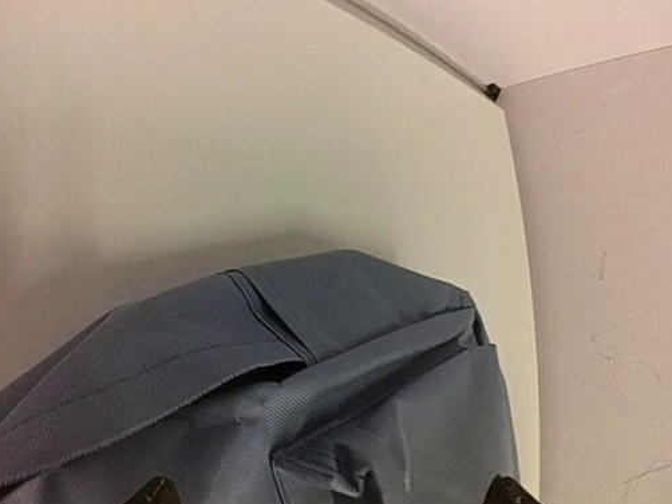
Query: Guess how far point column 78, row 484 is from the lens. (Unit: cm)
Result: Estimated at 10.2 cm.
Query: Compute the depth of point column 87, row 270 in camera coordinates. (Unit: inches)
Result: Point column 87, row 270 sits about 7.3 in away.
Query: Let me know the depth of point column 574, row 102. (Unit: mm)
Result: I'd say 615 mm.
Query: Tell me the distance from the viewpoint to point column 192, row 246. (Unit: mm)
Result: Approximately 230 mm.
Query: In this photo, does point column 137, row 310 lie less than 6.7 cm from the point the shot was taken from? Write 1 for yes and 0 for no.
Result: 0
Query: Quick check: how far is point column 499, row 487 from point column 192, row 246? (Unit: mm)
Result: My estimate is 190 mm.
